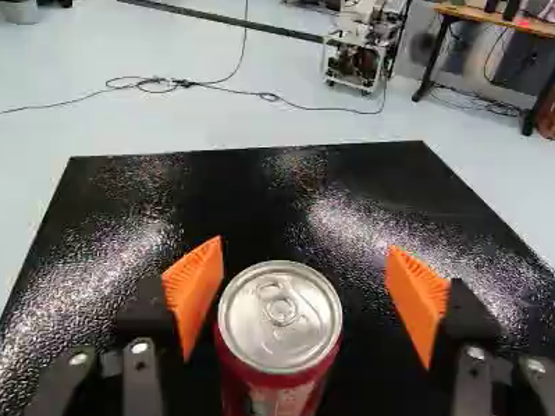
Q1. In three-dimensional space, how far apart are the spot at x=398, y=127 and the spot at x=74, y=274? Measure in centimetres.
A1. 237.4

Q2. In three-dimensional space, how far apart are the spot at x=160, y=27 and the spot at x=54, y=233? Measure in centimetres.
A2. 397.3

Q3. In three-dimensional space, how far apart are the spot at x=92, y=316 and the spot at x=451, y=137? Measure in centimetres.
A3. 253.8

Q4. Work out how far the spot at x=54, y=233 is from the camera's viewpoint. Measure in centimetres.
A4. 33.4

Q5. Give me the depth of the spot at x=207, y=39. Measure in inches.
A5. 136.0

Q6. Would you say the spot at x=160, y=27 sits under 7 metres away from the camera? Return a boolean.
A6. True

